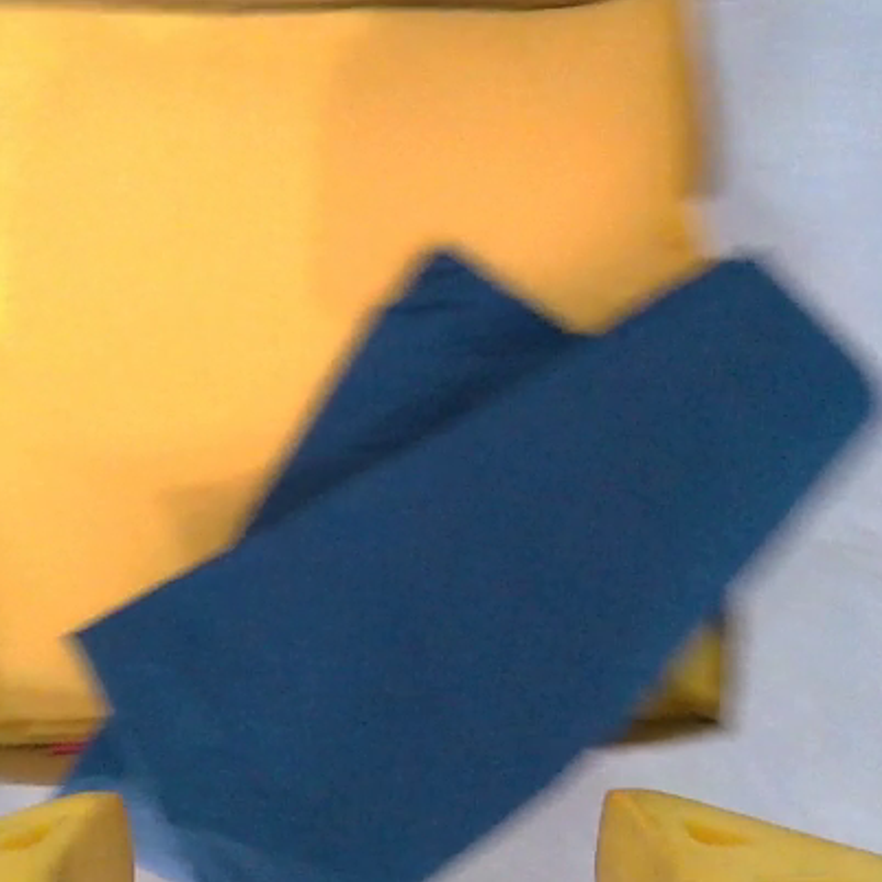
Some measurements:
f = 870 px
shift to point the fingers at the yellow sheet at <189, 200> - 0.047 metres left; 0.045 metres up
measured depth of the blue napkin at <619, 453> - 0.223 metres
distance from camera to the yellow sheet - 0.241 metres
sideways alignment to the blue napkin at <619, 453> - 0.068 metres right
